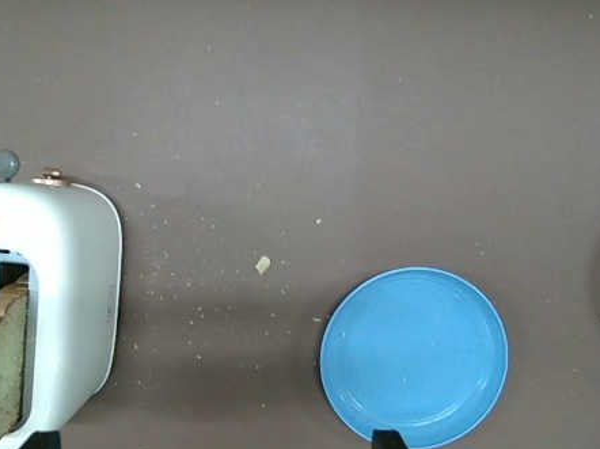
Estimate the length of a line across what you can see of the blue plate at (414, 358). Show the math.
Real size ≈ 19.5 cm
Edges: (325, 337), (505, 377)
Size in the image = sqrt((505 - 325)^2 + (377 - 337)^2) = 184 px
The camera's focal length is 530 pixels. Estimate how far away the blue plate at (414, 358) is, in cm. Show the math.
Distance from the camera = focal length * real size / size in the image = 530 * 19.5 / 184 = 56.2 cm
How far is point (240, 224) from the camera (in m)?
0.57
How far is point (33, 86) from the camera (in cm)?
55.7
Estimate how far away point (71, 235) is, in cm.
42.6
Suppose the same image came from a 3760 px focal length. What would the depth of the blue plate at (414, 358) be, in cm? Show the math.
Distance from the camera = focal length * real size / size in the image = 3760 * 19.5 / 184 = 398.5 cm
